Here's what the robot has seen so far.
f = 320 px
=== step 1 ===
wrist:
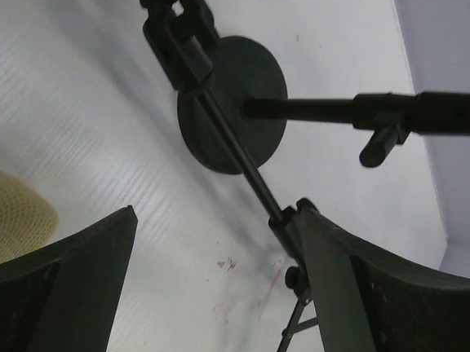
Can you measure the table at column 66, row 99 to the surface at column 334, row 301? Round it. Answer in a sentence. A string stretched from the table at column 66, row 99 to the surface at column 334, row 301 would measure 7in.
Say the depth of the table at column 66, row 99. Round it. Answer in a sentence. The depth of the table at column 66, row 99 is 7in.
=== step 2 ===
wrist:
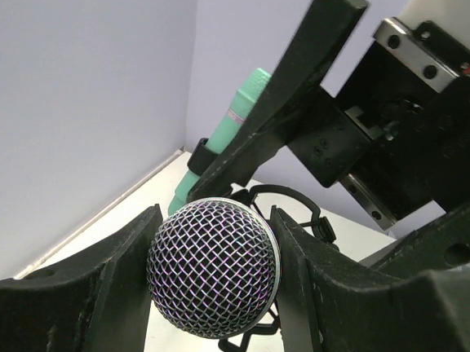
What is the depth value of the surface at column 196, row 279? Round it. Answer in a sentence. In this image, the depth of the surface at column 196, row 279 is roughly 4in.
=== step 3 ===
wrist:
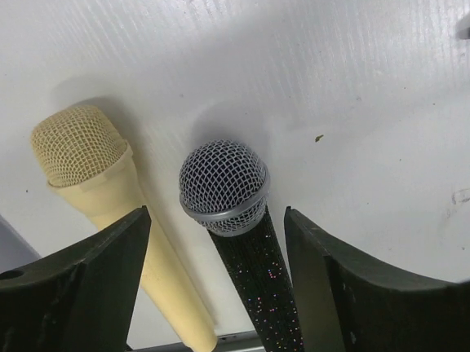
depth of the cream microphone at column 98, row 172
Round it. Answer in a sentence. The camera is separated from the cream microphone at column 98, row 172 by 7in.
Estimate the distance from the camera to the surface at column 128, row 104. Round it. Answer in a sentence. The depth of the surface at column 128, row 104 is 7in.
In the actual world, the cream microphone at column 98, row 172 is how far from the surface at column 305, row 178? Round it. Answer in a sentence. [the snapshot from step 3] The distance of the cream microphone at column 98, row 172 from the surface at column 305, row 178 is about 5in.
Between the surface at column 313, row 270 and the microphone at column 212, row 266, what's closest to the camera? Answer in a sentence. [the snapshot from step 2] The surface at column 313, row 270 and the microphone at column 212, row 266 differ in depth, and the closer of them is the surface at column 313, row 270.
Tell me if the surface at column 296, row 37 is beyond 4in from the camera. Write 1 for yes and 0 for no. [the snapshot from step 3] 1
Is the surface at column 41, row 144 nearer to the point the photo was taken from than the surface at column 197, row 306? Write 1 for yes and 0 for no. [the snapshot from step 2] 0
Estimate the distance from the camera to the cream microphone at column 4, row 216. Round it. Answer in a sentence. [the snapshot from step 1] The z-distance from the camera to the cream microphone at column 4, row 216 is 6in.
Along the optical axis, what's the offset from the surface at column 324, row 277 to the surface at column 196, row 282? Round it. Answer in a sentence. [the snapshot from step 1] Depth-wise, the surface at column 196, row 282 exceeds the surface at column 324, row 277 by 7in.
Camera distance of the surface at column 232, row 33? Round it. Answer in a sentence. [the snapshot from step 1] The camera sees the surface at column 232, row 33 at a depth of 10in.
